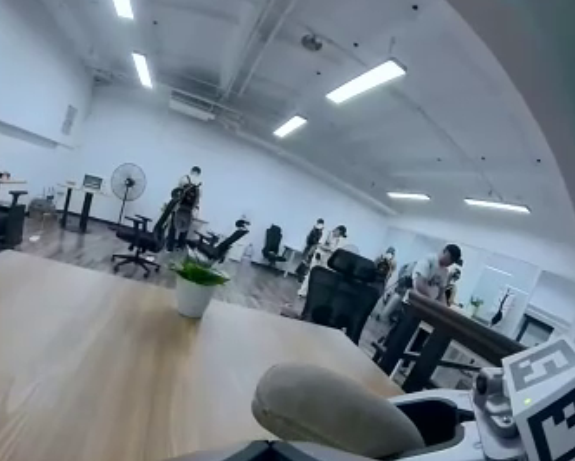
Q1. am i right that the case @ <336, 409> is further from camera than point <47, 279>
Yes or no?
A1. No.

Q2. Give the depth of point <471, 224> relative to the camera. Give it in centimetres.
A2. Looks like 513.1 centimetres.

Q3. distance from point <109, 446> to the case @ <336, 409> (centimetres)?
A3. 25.5 centimetres

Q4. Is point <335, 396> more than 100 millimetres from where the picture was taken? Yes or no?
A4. Yes.

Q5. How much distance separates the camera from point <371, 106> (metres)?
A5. It's 4.372 metres away.

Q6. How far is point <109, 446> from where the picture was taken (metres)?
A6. It's 0.181 metres away.

